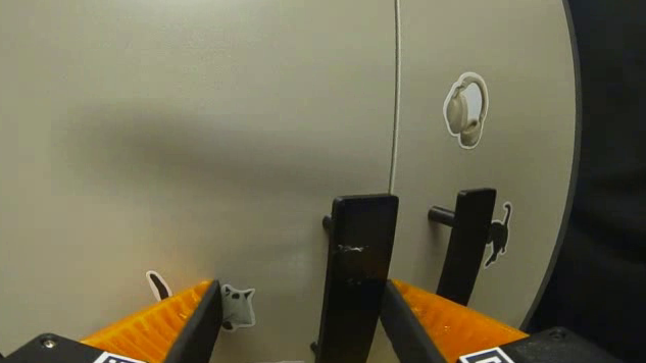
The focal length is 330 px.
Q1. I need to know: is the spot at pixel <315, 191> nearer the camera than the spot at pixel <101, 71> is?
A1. no

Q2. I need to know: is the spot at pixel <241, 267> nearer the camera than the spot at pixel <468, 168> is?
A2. yes

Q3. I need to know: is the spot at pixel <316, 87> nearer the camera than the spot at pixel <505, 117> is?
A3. yes

